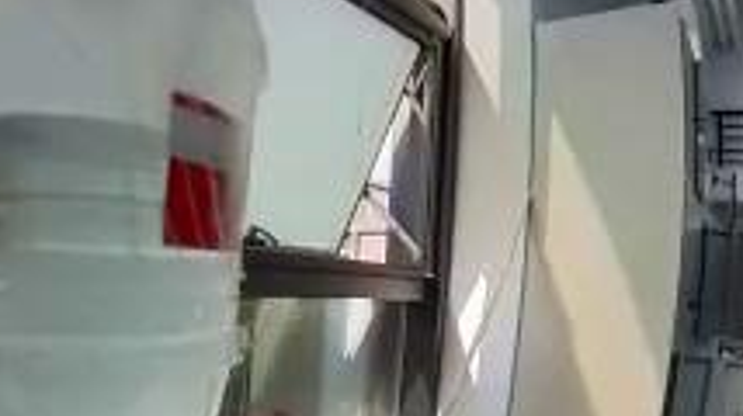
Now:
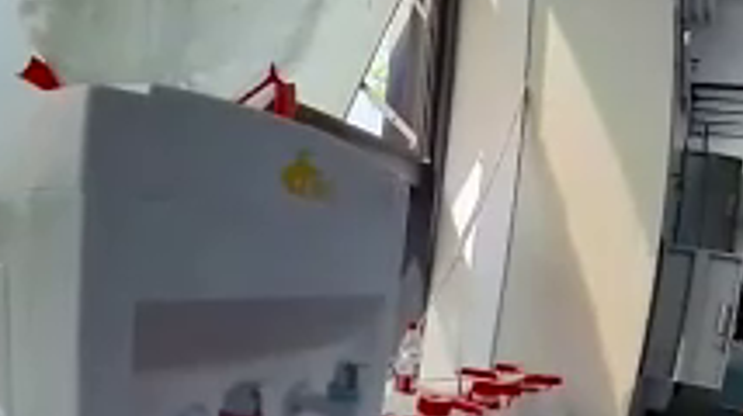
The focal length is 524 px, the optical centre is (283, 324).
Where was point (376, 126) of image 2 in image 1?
[377, 248]
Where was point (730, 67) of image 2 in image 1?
out of view
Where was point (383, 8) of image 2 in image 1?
[378, 121]
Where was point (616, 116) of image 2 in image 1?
[621, 226]
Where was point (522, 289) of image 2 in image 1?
[528, 411]
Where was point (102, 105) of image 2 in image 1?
out of view
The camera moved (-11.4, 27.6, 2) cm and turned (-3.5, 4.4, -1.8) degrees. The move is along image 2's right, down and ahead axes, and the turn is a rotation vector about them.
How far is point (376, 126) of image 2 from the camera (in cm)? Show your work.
Match in image 1: (377, 248)
Lens distortion: too large to triangulate
Depth by eye ~ 153.0 cm
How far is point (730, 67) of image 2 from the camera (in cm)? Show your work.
Match in image 1: out of view, so can't triangulate
Depth by eye ~ 453.5 cm
